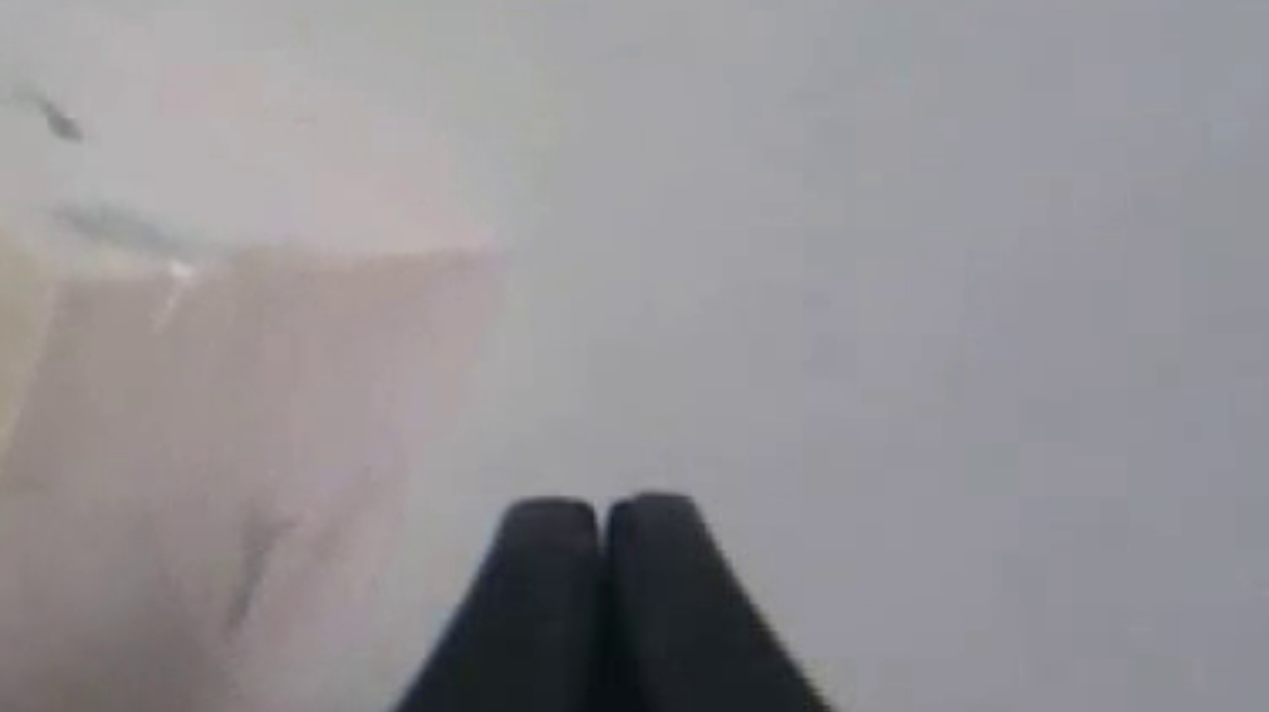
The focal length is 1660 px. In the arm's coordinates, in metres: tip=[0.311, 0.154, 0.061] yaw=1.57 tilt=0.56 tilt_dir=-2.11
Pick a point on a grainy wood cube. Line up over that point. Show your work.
Grainy wood cube: at (207, 291)
Where the gripper would land: (910, 413)
Error right in the image ≈ -0.056 m
Error up in the image ≈ 0.015 m
Image right, in the arm's axes = (cos(yaw), sin(yaw)) = (cos(1.57), sin(1.57)) = (0.001, 1.000)
Image up, in the arm's axes = (-sin(yaw), cos(yaw)) = (-1.000, 0.001)
Move = error right × image right + error up × image up = -0.056 × (0.001, 1.000) + 0.015 × (-1.000, 0.001) = (-0.015, -0.056) m
Target = tip + move = (0.311, 0.154) + (-0.015, -0.056) = (0.296, 0.098) m
Distance to move = √((-0.015)² + (-0.056)²) = 0.058 m
Lined up before moving (within 0.02 m)? 0.058 ≥ 0.02, so no
